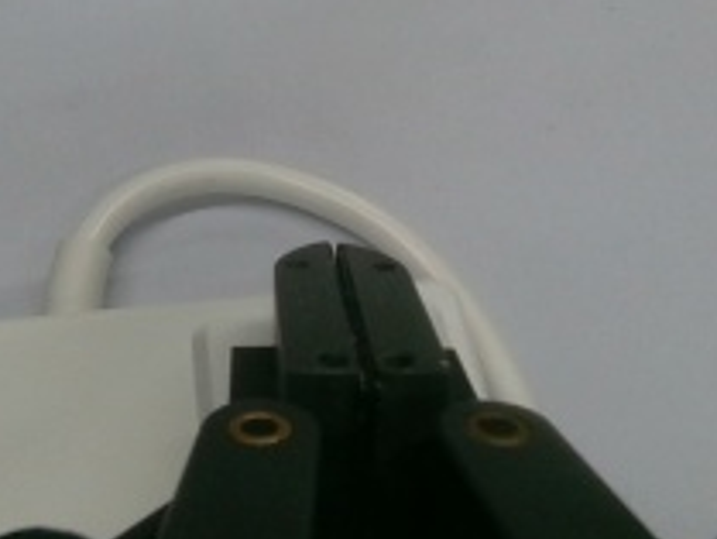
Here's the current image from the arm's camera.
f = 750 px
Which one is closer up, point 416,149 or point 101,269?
point 101,269

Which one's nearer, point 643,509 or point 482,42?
point 643,509

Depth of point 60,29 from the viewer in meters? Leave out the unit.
0.171

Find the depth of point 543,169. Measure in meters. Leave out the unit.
0.172

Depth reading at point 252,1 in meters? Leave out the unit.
0.185

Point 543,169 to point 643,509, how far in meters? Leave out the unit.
0.073

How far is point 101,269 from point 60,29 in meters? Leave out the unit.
0.073

